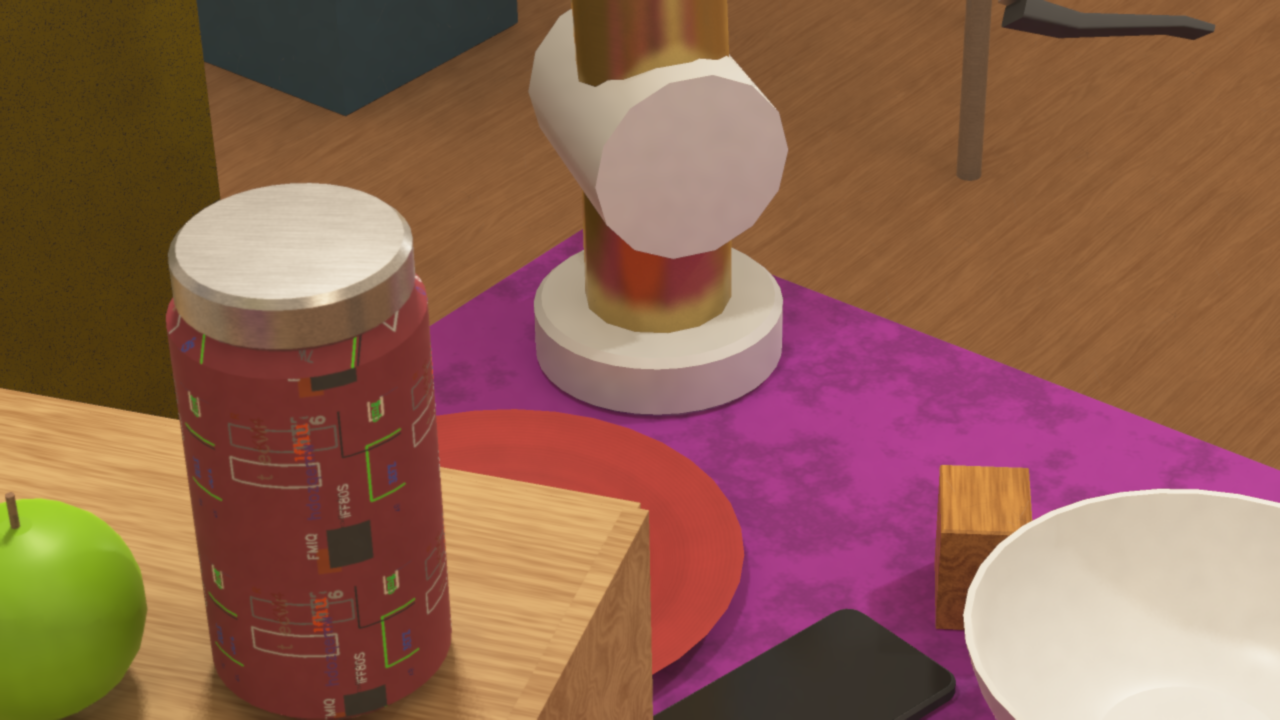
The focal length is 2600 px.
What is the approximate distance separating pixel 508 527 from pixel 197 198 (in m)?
0.992

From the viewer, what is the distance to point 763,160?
1.248 meters

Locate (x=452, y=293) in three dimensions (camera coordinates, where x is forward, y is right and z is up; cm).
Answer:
(271.7, -19.6, 7.0)

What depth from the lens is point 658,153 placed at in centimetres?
122.6

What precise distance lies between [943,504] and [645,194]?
0.704ft

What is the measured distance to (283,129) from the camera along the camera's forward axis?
9.935ft

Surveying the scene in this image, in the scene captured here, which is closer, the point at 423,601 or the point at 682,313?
the point at 423,601

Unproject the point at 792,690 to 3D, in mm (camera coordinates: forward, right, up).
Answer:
(1113, 65, -142)

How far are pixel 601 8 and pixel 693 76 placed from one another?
5.3cm

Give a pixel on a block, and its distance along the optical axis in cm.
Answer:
(973,529), 112.8 cm

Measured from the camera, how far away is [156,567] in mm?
753

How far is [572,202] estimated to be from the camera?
9.425 ft

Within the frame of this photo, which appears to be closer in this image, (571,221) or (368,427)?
(368,427)

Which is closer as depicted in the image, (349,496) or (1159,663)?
(349,496)

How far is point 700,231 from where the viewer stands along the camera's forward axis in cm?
125.7

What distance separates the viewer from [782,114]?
3.038 metres

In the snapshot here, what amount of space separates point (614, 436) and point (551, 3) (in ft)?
6.878

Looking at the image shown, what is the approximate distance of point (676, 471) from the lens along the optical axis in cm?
124.0
